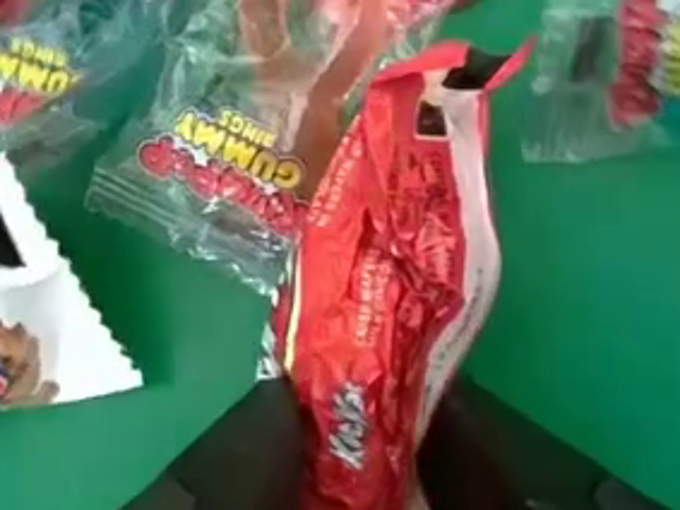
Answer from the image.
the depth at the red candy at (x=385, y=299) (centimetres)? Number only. 8.6
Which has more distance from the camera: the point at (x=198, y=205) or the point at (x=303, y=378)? point at (x=198, y=205)
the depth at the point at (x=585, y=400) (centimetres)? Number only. 10.4
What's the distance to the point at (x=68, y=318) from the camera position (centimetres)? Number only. 11.3
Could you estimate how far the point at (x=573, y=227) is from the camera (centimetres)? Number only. 10.7
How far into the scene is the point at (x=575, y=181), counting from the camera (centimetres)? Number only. 10.8
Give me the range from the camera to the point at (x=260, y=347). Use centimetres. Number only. 11.2
